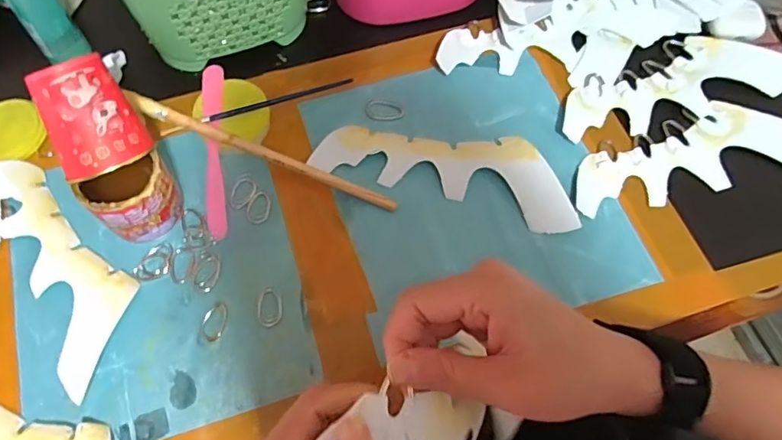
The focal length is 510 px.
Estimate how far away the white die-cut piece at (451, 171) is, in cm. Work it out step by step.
Edges: (314, 148), (581, 226)
Physical size: about 24.4 cm
Size in the image = sqrt((581 - 314)^2 + (226 - 148)^2) = 278 px
Distance = focal length * physical size / size in the image = 510 * 24.4 / 278 = 44.8 cm
